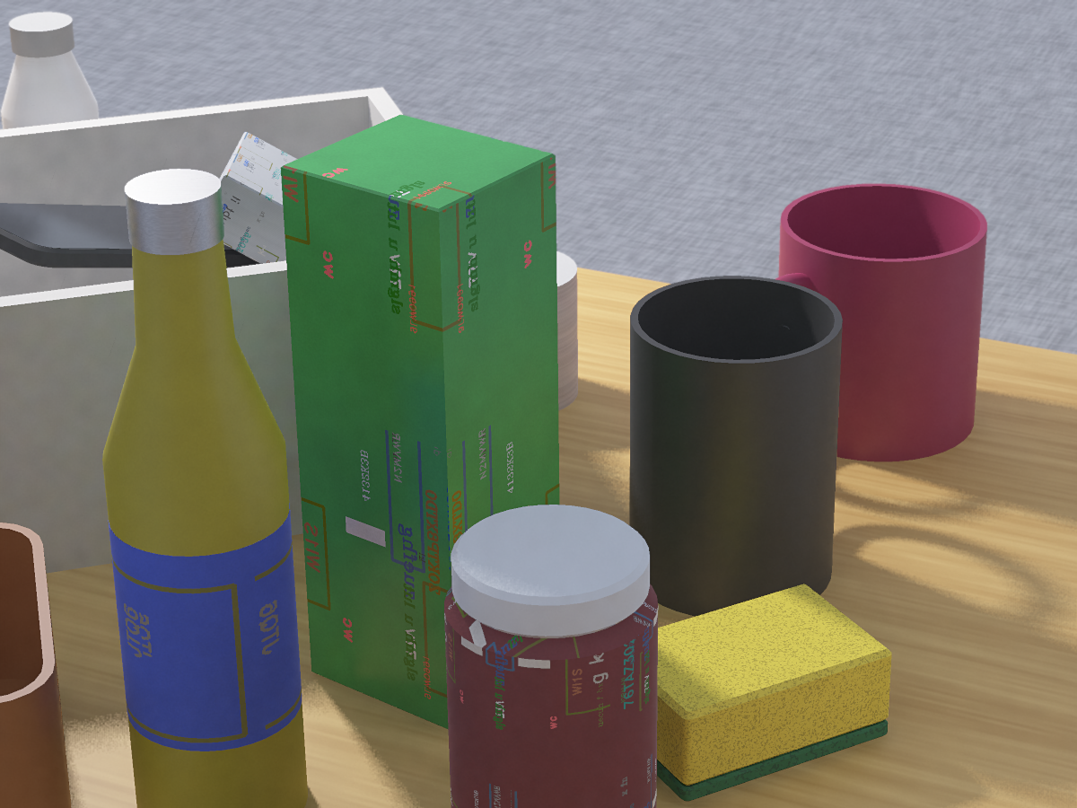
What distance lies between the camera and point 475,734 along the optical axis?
32.57 inches

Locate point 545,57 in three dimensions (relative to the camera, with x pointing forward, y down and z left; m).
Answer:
(3.815, -0.512, -0.010)

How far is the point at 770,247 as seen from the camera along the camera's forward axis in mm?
3159

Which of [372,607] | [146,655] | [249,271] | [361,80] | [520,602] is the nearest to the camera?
[520,602]

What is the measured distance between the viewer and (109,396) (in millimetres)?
1031

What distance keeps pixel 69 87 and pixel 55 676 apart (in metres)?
0.457

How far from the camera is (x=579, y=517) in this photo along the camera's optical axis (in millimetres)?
843

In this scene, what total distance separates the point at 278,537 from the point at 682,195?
2.499 m

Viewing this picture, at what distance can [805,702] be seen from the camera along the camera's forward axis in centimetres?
91.4

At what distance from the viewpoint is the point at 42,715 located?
2.812 feet

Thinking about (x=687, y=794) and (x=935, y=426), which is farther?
(x=935, y=426)

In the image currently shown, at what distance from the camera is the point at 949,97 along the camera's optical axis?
3.634 meters

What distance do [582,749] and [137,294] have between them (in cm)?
20.1

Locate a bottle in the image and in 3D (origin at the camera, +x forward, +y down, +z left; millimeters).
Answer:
(200,527), at (830, 40, 108)

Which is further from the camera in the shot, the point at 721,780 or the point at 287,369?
the point at 287,369

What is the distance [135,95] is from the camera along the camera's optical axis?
3.687 meters

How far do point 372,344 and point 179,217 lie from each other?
4.67 inches

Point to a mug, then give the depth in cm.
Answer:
[734, 438], 98.0 cm

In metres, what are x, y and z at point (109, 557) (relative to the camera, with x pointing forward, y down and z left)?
(1.061, 0.063, 0.176)
